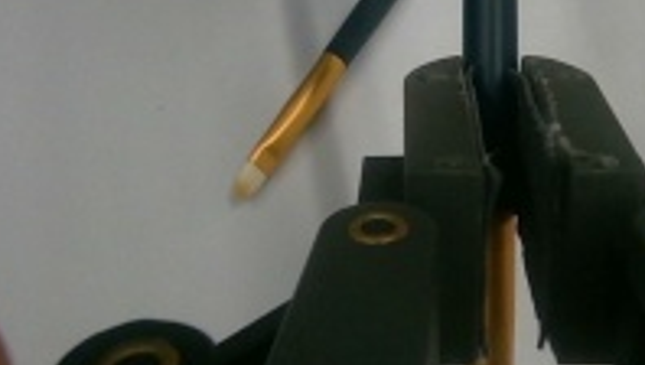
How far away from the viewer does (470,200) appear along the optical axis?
0.082 metres

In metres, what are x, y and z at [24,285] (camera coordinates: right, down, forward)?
(-0.064, 0.022, 0.170)

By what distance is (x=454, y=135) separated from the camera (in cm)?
8.9

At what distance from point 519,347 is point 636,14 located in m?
0.103

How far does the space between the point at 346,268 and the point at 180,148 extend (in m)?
0.116

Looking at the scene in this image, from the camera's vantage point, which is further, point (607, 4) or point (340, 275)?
point (607, 4)

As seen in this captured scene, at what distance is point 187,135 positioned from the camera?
18.2cm

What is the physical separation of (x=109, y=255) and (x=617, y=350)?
4.87 inches

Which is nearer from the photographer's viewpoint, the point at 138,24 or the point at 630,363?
the point at 630,363

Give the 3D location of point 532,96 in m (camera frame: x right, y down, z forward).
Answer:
(0.030, -0.012, 0.098)

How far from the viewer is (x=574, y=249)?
7.9 cm

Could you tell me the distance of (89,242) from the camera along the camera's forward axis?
0.173 metres

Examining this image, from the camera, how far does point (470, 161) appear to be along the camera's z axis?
0.084 m

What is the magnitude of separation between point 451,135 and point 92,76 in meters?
0.126

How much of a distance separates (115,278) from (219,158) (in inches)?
1.42

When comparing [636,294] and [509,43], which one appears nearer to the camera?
[636,294]

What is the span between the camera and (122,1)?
198mm

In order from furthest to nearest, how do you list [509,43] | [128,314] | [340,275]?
[128,314], [509,43], [340,275]

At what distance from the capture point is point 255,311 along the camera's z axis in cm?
16.5

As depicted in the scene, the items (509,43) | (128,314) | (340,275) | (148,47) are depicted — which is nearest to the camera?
(340,275)

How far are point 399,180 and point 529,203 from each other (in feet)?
0.059

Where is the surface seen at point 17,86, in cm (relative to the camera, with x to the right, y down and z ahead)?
(-7.4, -2.4, 18.9)

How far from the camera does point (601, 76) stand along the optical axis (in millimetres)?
184
